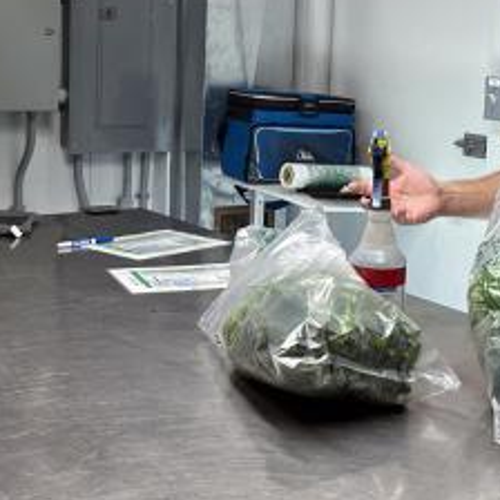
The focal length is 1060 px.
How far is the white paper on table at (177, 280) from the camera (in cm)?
198.4
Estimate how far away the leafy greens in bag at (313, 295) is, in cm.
126.1
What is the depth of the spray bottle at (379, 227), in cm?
156.0
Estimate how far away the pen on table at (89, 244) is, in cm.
226.6
